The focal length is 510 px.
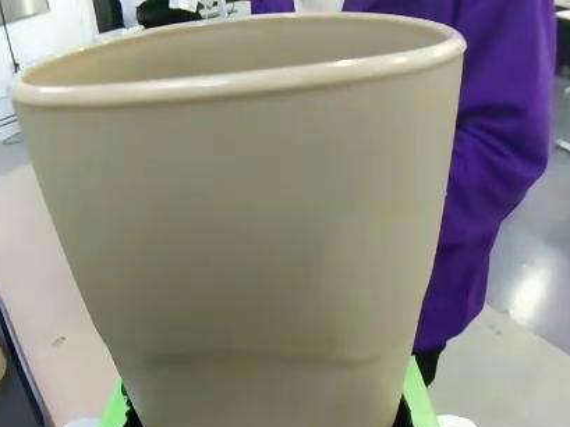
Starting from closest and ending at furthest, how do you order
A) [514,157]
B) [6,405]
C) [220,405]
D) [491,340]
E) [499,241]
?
[220,405] < [6,405] < [514,157] < [491,340] < [499,241]

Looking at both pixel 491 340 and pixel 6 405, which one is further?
pixel 491 340

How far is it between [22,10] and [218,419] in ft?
14.157

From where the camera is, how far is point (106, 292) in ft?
0.238

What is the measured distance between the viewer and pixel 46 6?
3.589 metres

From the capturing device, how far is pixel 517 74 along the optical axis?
18.41 inches

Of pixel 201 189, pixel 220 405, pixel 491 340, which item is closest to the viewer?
pixel 201 189

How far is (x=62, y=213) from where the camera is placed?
2.65 inches

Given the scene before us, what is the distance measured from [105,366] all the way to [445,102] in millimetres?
497

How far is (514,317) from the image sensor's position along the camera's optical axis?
173.1cm

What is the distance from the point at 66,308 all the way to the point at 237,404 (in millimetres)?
556

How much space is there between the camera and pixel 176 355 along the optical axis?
0.250 ft

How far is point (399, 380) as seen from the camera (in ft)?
0.314

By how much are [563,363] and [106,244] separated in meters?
1.800

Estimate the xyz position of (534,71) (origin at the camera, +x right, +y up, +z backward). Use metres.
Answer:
(0.256, 0.147, -0.463)

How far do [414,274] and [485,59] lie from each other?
1.553 feet

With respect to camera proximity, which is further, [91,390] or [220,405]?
[91,390]

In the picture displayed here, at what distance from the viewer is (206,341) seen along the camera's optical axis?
73 millimetres

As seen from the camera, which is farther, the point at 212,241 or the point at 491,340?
the point at 491,340

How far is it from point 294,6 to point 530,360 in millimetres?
1446

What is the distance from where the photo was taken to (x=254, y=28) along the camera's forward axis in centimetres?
11.4

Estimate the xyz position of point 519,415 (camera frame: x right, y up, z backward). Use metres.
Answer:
(0.726, -0.611, -1.355)

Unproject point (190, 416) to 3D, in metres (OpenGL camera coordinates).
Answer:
(-0.017, -0.037, -0.086)
